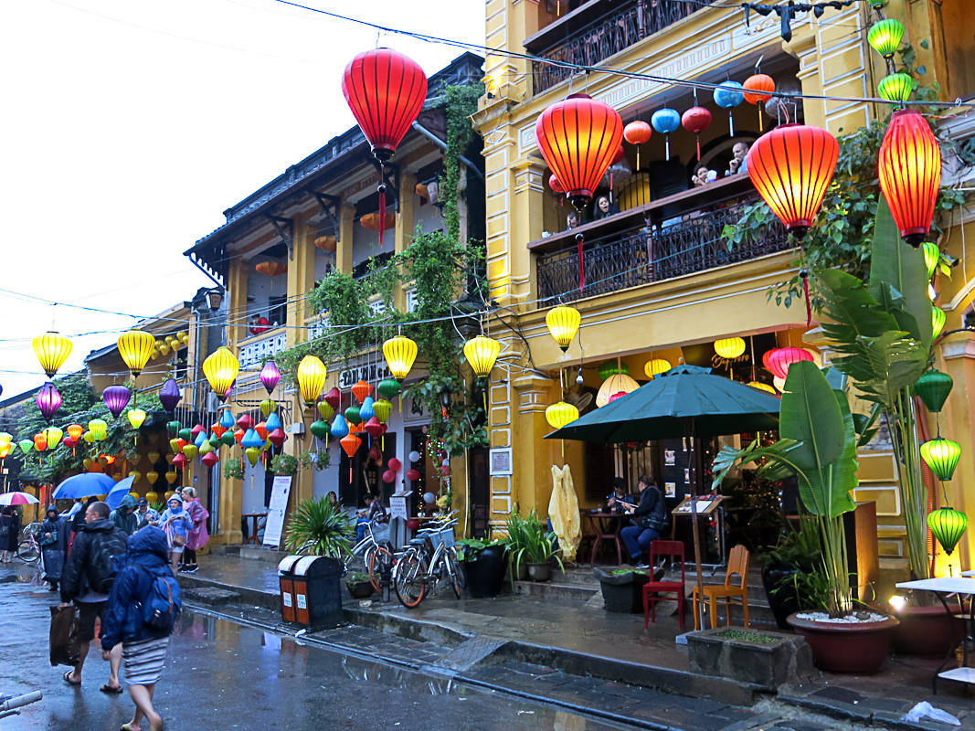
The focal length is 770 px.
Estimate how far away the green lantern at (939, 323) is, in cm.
806.2
